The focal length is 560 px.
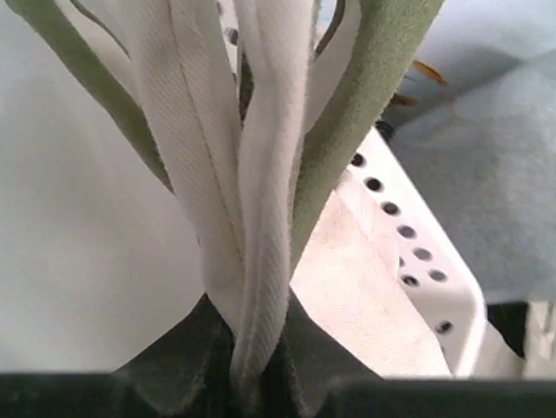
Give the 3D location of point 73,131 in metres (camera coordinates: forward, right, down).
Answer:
(0.235, -0.087, -0.033)

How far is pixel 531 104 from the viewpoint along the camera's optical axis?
327 millimetres

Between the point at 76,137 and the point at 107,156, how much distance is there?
0.051 ft

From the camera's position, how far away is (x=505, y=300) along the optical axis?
0.362m

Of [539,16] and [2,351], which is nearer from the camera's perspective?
[2,351]

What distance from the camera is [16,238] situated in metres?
0.210

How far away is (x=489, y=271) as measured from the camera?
342mm

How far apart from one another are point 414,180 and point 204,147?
0.949 ft

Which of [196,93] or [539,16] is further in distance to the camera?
[539,16]

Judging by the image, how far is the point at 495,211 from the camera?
1.048 feet

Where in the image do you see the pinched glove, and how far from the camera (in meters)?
(273, 67), 0.084 meters

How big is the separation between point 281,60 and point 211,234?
0.109 ft

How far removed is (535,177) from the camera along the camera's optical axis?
11.93 inches

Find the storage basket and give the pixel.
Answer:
[425, 260]

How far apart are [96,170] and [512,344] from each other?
339mm

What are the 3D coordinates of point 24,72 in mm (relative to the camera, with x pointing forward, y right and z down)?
(226, -104, -57)

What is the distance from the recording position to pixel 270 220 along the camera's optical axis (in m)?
0.091

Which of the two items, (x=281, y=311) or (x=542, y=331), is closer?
(x=281, y=311)

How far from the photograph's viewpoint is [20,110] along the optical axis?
0.726 feet
